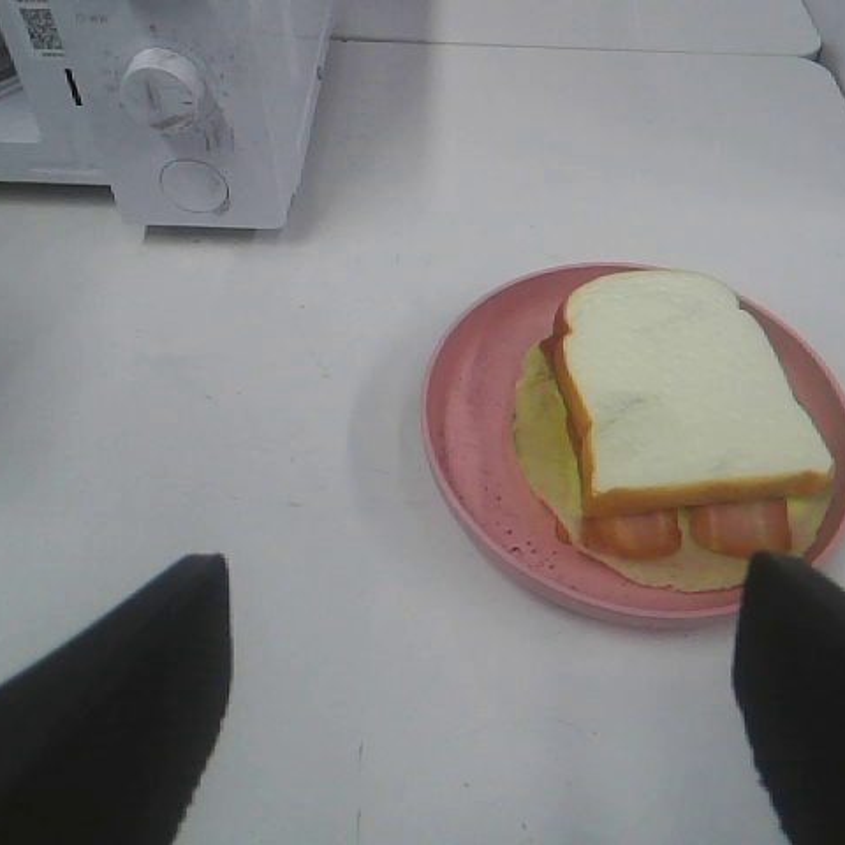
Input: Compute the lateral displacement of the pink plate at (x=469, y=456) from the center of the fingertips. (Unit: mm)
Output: left by 3
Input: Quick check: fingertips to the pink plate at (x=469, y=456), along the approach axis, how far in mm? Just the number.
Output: 285
